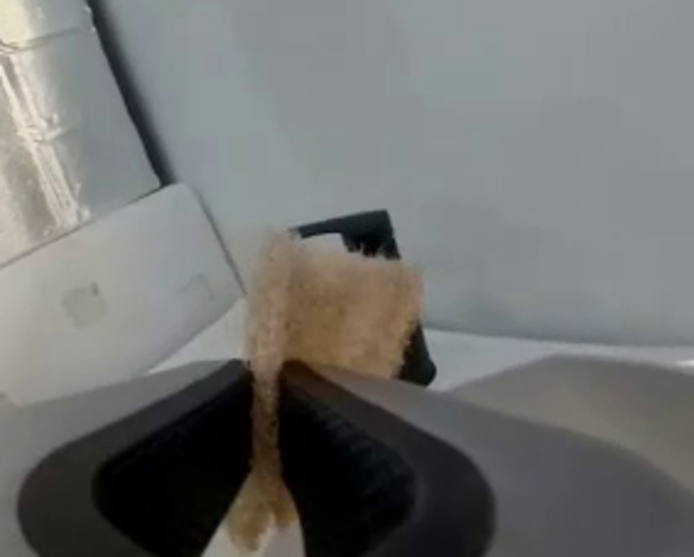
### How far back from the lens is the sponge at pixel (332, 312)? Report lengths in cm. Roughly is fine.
12 cm or so.

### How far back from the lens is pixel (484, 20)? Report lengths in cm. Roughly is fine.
24 cm or so.

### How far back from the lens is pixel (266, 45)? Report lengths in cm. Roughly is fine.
36 cm or so.

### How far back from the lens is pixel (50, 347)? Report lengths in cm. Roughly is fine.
46 cm or so.

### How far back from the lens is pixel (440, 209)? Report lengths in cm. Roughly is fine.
37 cm or so.

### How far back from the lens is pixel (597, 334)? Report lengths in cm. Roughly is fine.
34 cm or so.

